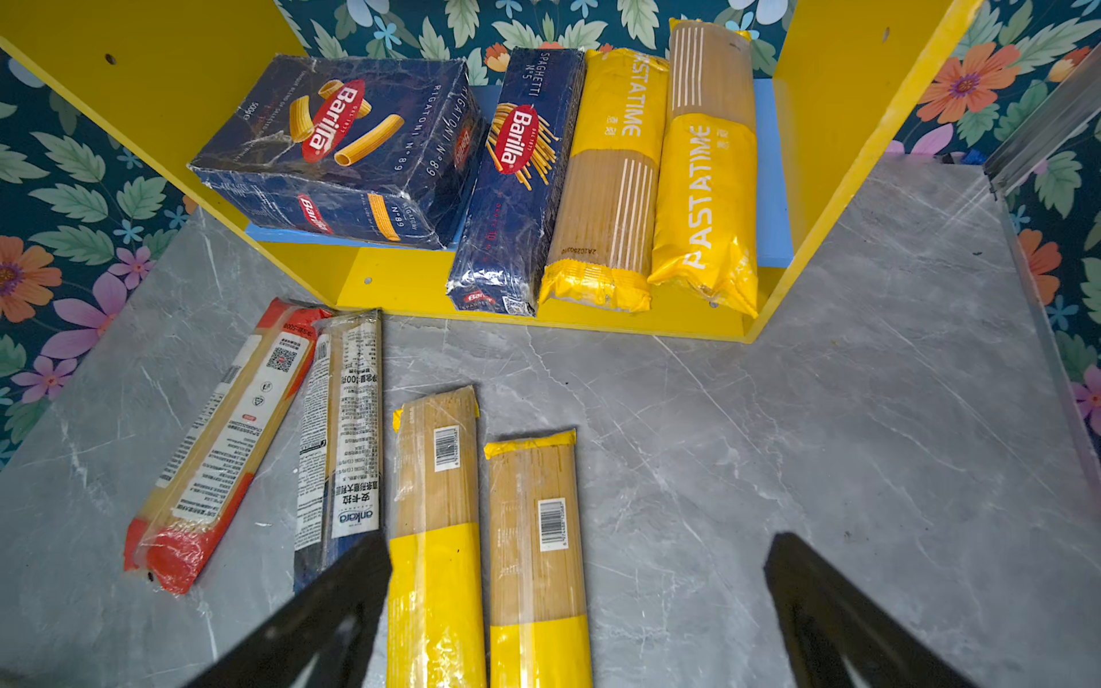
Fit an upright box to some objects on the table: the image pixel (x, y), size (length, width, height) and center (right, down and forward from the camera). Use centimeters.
1. red spaghetti package: [196, 497]; [27.7, 7.1, 3.9]; [-33.8, 8.5, 44.3] cm

